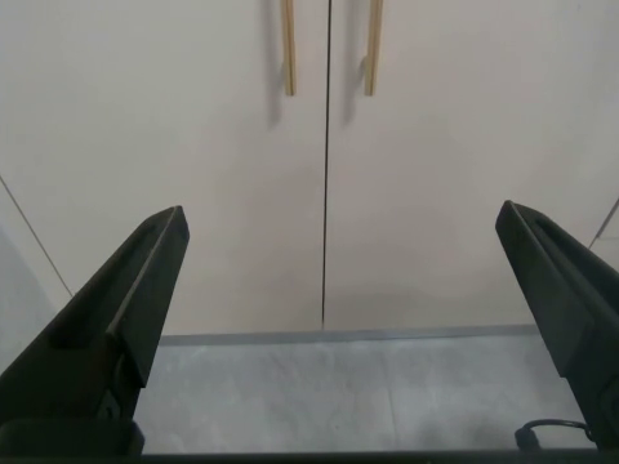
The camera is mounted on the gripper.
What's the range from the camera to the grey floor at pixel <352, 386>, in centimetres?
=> 74.8 centimetres
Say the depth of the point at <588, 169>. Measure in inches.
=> 19.9 inches
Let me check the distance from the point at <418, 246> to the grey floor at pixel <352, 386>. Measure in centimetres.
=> 30.2 centimetres
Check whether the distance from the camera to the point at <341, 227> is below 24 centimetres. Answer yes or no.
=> no
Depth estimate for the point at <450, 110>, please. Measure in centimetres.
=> 44.7 centimetres
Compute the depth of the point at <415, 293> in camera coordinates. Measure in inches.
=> 27.1 inches
